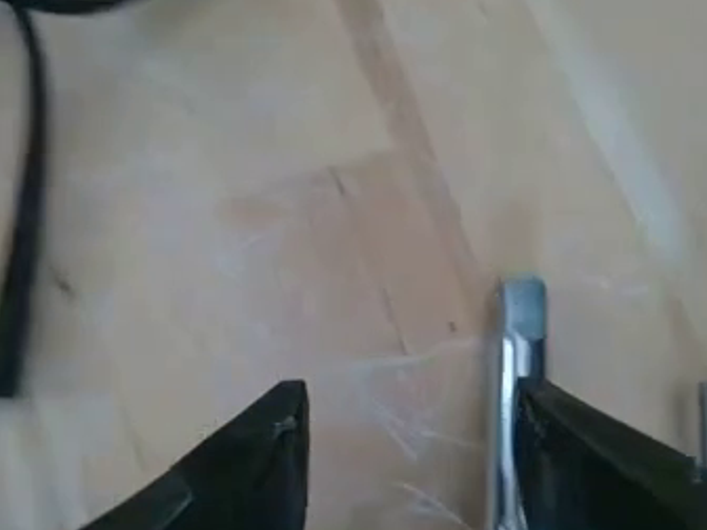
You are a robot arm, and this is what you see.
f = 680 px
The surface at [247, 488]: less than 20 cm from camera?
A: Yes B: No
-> A
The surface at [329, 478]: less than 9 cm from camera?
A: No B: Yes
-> A
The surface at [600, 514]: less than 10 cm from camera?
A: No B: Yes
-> B
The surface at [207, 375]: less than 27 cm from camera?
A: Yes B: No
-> A
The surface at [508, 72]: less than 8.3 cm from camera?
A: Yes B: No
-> B
